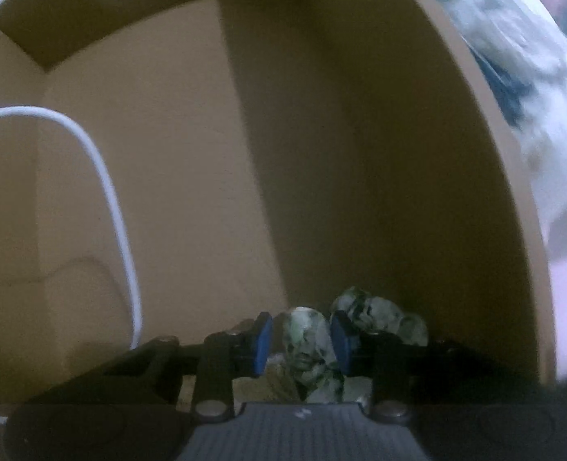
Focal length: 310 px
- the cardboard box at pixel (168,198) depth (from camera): 162 millimetres
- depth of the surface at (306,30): 173 millimetres
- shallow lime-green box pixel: not found
